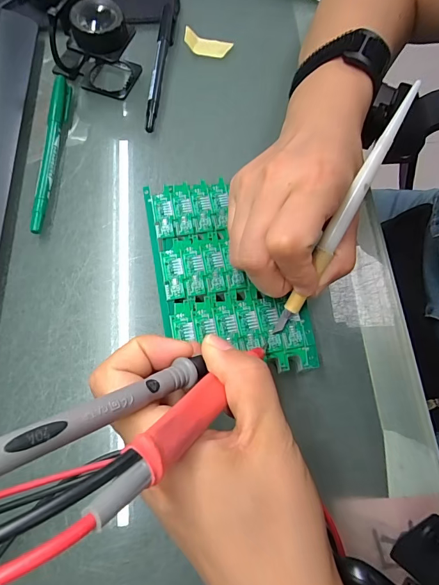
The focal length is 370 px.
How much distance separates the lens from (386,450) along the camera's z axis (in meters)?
0.223

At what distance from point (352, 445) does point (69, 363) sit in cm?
18.0

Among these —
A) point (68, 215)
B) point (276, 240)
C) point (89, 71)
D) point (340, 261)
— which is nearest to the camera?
point (276, 240)

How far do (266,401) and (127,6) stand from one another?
0.380m

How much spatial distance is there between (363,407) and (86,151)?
27.5 cm

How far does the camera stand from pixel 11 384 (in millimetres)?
228

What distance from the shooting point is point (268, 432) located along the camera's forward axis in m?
0.142

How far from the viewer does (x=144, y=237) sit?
26.6 centimetres

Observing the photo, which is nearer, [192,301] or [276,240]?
[276,240]

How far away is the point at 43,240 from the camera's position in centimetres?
26.1

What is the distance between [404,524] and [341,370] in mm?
91

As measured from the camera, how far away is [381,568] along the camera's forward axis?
205mm

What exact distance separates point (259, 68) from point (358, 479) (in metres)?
0.339

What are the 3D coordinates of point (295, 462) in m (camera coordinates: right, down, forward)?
(0.029, 0.065, 0.141)

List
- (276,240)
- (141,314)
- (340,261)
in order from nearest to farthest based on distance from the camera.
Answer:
1. (276,240)
2. (340,261)
3. (141,314)

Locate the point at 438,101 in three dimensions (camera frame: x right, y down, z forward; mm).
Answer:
(310, -270, 522)

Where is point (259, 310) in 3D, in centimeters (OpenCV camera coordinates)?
(2.5, 1.1, 22.8)

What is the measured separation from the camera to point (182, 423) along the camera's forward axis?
121 millimetres

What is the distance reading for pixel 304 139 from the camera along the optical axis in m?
0.213

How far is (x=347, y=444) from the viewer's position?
0.724ft

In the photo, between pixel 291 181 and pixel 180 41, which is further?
pixel 180 41

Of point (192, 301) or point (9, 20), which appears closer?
point (192, 301)

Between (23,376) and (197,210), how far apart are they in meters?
0.154
